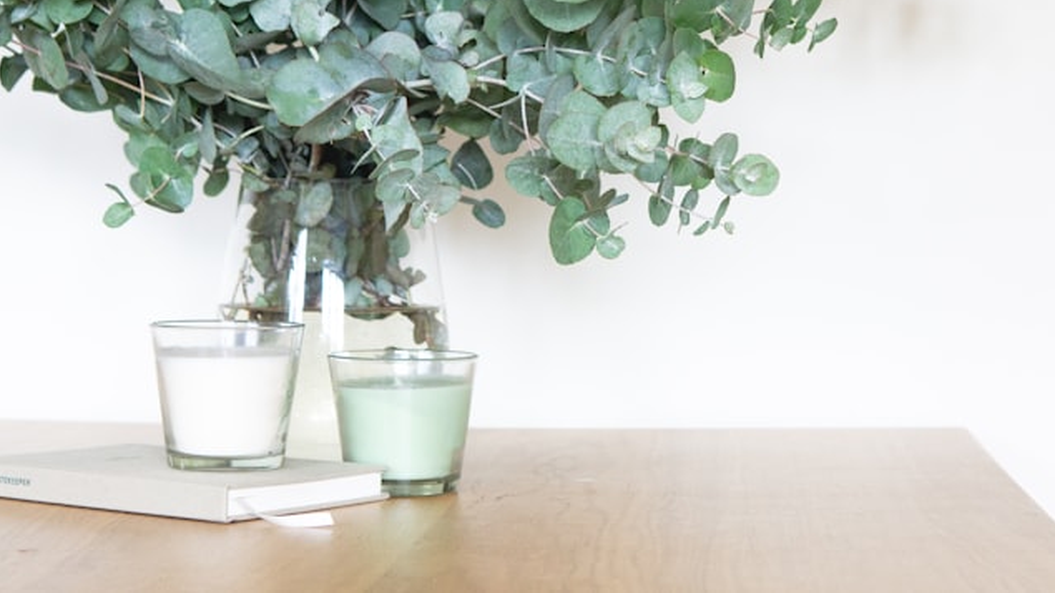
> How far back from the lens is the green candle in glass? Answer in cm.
About 127 cm
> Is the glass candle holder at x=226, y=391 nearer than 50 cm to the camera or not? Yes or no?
No
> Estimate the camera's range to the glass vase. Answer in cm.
About 132 cm
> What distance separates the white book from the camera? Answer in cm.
About 119 cm
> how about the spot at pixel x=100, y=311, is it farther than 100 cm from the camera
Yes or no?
Yes
